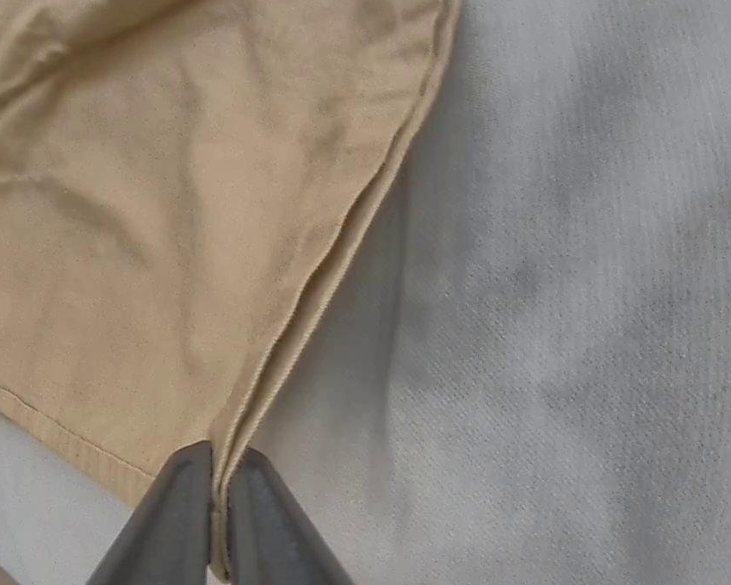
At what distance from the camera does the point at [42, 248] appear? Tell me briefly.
Its depth is about 222 millimeters.
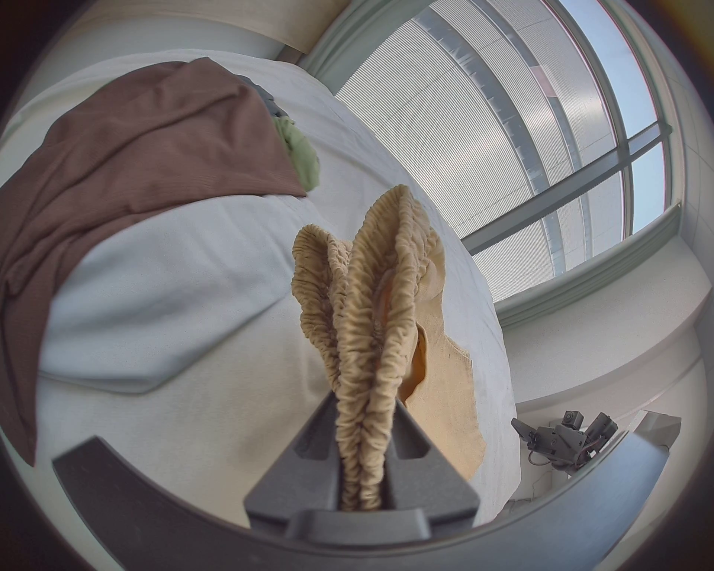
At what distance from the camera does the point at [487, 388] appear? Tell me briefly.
Its depth is about 452 millimeters.
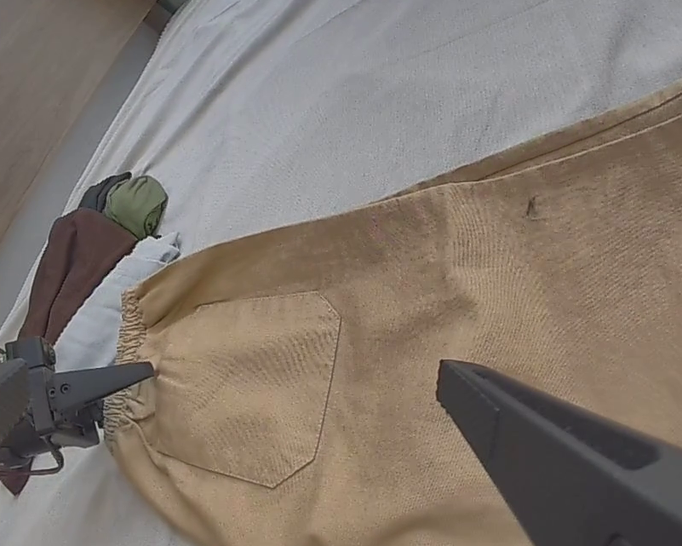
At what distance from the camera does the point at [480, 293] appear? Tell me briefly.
Its depth is about 227 millimeters.
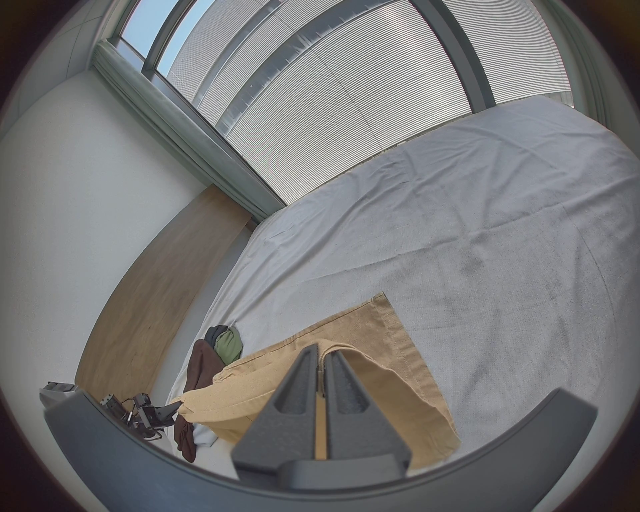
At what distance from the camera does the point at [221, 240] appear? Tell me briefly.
Its depth is about 1039 millimeters.
